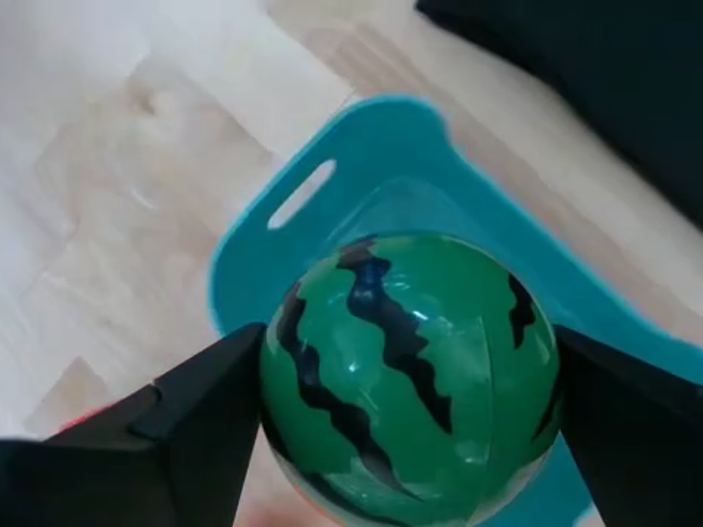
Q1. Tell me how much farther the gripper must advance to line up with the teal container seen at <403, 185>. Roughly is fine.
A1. 11 centimeters forward.

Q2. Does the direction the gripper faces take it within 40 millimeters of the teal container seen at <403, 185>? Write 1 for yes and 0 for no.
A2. 1

